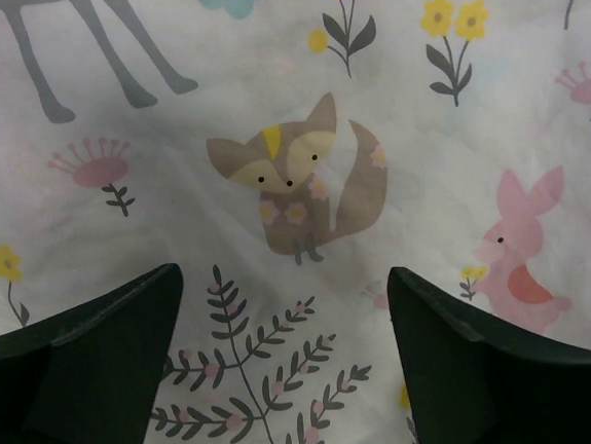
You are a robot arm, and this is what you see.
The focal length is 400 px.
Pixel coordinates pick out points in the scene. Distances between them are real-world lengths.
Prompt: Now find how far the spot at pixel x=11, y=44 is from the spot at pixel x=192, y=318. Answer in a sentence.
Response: The Euclidean distance from the spot at pixel x=192, y=318 to the spot at pixel x=11, y=44 measures 10.8 centimeters.

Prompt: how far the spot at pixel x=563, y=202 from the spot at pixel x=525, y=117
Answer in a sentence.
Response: The real-world distance between the spot at pixel x=563, y=202 and the spot at pixel x=525, y=117 is approximately 4.8 centimeters.

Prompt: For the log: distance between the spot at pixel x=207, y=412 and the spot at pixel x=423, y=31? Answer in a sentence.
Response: The segment joining the spot at pixel x=207, y=412 and the spot at pixel x=423, y=31 has a length of 17.8 centimeters.

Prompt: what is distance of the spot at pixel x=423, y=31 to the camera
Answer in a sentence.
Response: The camera is separated from the spot at pixel x=423, y=31 by 14.5 centimeters.

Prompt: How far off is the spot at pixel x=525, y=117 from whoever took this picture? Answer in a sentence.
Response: Along the camera's viewing axis, the spot at pixel x=525, y=117 is 16.5 centimeters out.

